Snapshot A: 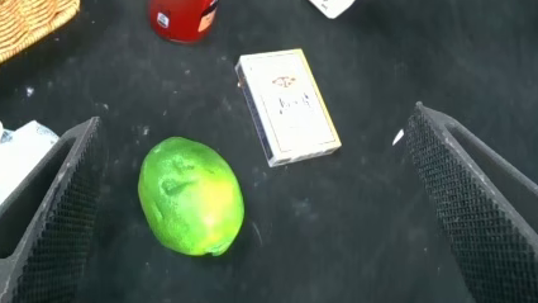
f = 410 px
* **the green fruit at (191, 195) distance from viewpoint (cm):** 24.6
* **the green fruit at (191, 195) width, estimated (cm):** 6.5
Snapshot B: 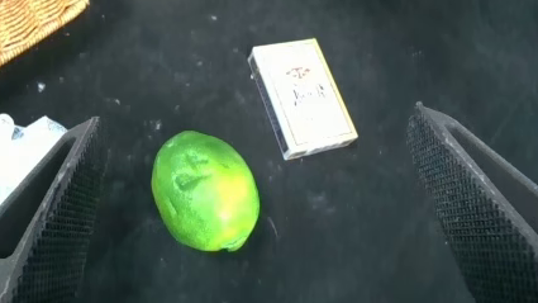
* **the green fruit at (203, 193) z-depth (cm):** 24.1
